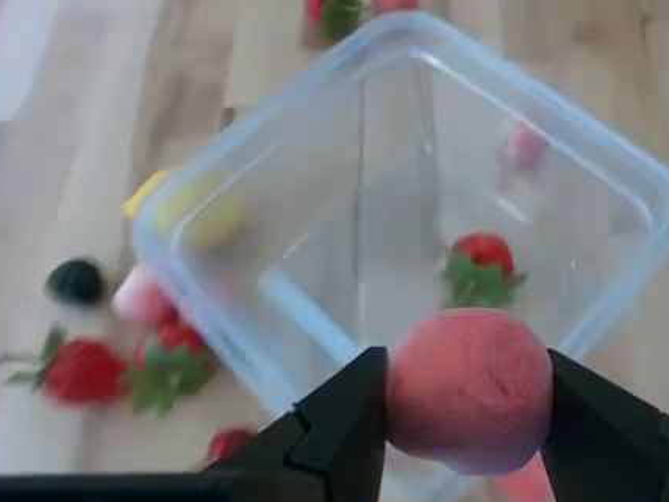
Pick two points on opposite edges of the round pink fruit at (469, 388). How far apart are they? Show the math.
True span ≈ 3.0 cm
Opposite edges: (469, 308), (469, 474)
Span in pixels = 474 - 308 = 166 px
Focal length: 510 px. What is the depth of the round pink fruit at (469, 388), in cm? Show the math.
Depth = focal length × true span / span in pixels = 510 × 3.0 / 166 = 9.2 cm
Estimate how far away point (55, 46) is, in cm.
34.0
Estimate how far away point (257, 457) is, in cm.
6.2
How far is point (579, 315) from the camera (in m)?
0.25
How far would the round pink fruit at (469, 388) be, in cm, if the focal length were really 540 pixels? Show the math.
Depth = focal length × true span / span in pixels = 540 × 3.0 / 166 = 9.8 cm
